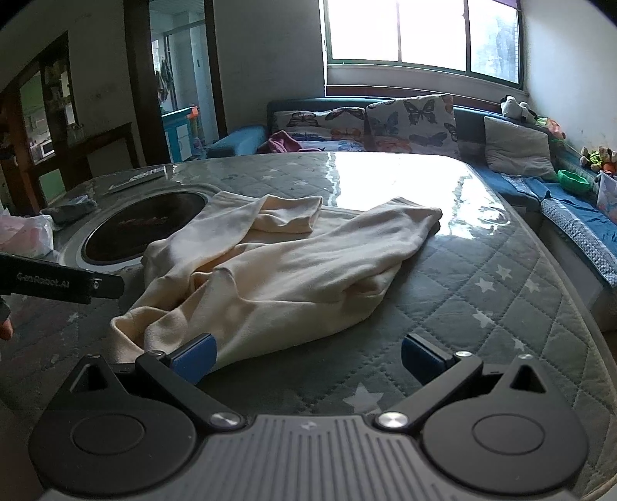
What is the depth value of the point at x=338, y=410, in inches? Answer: 6.5
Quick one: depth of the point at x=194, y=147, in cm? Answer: 340.8
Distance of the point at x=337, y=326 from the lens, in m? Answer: 0.211
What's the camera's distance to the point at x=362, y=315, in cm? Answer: 22.1
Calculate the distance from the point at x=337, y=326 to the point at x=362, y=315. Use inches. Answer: 1.0
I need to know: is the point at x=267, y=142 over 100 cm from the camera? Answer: yes
